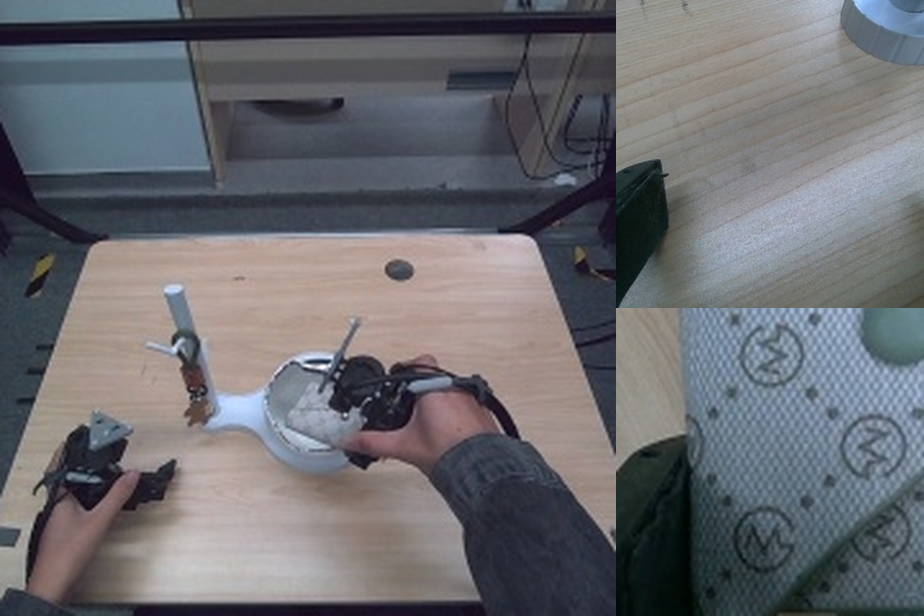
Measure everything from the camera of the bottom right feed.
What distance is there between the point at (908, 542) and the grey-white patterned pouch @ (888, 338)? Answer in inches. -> Straight line: 1.1 in.
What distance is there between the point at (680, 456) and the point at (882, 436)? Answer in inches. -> Straight line: 1.2 in.
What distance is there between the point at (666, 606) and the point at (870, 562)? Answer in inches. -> Straight line: 1.1 in.
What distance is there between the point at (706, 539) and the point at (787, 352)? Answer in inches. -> Straight line: 1.1 in.
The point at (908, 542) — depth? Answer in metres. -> Estimated at 0.083 m.
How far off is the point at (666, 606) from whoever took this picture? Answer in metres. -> 0.082 m from the camera.
